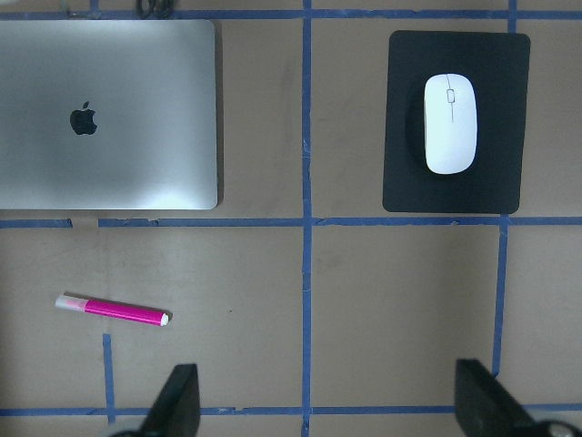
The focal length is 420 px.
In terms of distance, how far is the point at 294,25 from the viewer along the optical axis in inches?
18.55

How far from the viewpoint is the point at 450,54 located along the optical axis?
47.9cm

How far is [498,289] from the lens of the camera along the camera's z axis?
513mm

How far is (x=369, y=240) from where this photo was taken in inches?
19.77

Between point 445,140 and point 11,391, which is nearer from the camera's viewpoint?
point 445,140

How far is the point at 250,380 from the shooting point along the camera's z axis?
0.518 m

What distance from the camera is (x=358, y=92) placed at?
48.2cm

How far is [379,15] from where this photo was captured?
1.556 ft

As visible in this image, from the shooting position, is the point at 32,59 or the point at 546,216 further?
the point at 546,216

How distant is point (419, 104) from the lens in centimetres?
48.6

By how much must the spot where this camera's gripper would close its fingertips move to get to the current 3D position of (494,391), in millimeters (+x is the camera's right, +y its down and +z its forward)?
(46, -8, -39)

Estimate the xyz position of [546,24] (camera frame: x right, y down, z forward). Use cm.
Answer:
(28.9, -22.3, 47.8)

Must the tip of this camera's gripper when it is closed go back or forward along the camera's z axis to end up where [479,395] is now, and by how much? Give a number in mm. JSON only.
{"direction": "back", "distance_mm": 35}

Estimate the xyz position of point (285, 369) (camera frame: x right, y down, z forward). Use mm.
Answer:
(-9, 183, 518)

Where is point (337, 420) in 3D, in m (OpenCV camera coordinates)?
(0.057, 0.250, 0.527)

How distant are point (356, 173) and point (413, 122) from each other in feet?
0.288

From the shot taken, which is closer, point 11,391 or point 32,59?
point 32,59

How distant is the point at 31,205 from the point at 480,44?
1.787ft

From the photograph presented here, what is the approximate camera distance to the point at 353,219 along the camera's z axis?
0.499 metres

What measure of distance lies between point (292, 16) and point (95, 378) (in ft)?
1.590

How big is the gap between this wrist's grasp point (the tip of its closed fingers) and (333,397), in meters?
0.399

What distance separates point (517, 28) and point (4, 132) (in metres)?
0.595

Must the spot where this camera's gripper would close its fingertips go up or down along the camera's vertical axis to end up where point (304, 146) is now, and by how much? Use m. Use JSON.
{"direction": "up", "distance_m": 0.143}

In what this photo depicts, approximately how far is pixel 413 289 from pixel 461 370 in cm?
38.3

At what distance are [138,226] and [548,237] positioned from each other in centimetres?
48.9
